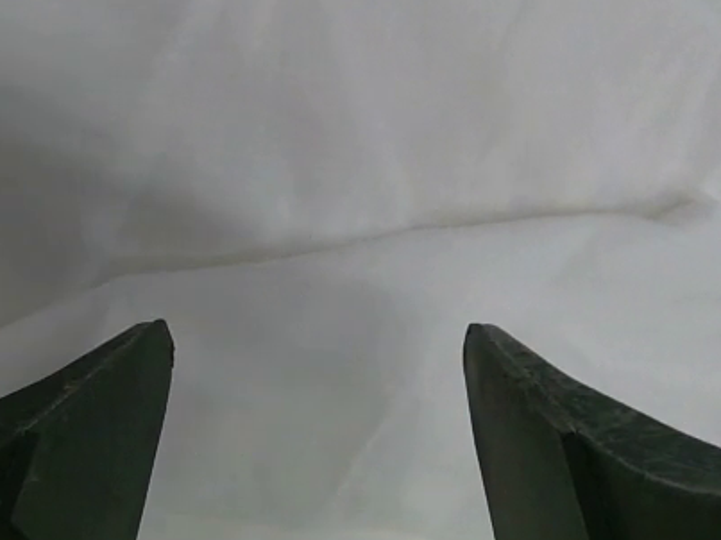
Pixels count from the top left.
i need the depth for point (77, 480)
I need it in millimetres. No need to be exact. About 98 mm.
So how far away from us is point (419, 388) in this picture, in millimetres? No need to be exact. About 213 mm.
what depth is point (77, 453) at
I need it in millimetres. No need to be exact. About 98 mm.
Depth to point (86, 460), please. I need it in millimetres. No need to be exact. About 101 mm.
